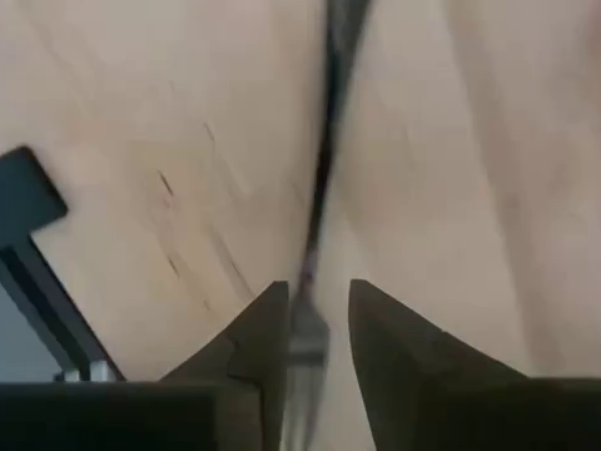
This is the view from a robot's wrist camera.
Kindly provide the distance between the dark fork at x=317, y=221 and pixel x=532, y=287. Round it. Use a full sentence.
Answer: The real-world distance between the dark fork at x=317, y=221 and pixel x=532, y=287 is approximately 3 inches.
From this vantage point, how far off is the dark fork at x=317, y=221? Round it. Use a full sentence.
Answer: Seen from the camera, the dark fork at x=317, y=221 lies at a depth of 5 inches.
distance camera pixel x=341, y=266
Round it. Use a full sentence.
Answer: The range from the camera to pixel x=341, y=266 is 6 inches.
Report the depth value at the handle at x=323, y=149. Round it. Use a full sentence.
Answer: Measured from the camera, the handle at x=323, y=149 is 5 inches away.
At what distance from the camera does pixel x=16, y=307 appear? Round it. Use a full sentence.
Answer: From where the picture was taken, pixel x=16, y=307 is about 6 inches away.
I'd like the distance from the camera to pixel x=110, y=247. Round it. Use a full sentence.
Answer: The camera's distance to pixel x=110, y=247 comes out to 5 inches.
